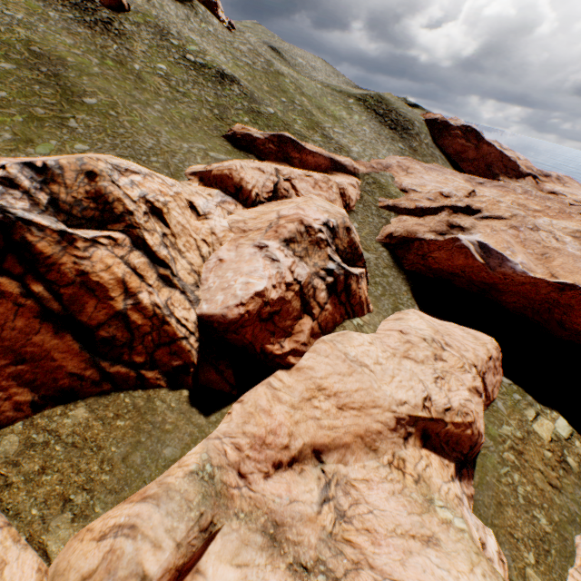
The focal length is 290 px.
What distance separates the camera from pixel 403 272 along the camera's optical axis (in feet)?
102

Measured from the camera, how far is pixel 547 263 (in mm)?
31031

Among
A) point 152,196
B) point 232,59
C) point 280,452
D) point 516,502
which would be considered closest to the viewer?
point 280,452

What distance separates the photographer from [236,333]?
16.4 meters

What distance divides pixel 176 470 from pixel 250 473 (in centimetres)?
353

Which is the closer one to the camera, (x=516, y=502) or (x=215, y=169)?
(x=516, y=502)

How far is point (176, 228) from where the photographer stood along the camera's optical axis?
59.9 feet

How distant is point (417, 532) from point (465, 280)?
1001 inches

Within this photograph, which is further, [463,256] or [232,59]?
[232,59]

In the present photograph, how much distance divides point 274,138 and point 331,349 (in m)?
27.9

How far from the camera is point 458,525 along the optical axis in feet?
44.1

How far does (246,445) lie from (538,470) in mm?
21990

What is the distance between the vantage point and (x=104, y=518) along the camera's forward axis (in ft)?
37.3

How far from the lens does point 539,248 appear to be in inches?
1308

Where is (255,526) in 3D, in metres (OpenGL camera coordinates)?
(-1.53, -10.37, -12.74)

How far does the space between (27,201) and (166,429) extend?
1255cm

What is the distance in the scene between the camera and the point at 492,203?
124 ft

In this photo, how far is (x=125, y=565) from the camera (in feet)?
32.1

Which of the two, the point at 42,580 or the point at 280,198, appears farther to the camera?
the point at 280,198

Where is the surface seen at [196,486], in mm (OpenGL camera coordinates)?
(-3977, -8281, -12297)

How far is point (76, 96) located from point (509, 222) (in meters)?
47.5

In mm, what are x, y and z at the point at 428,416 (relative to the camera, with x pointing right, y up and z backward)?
(8167, -7466, -17250)

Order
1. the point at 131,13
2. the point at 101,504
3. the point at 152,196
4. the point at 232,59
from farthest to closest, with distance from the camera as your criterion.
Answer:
the point at 232,59, the point at 131,13, the point at 152,196, the point at 101,504
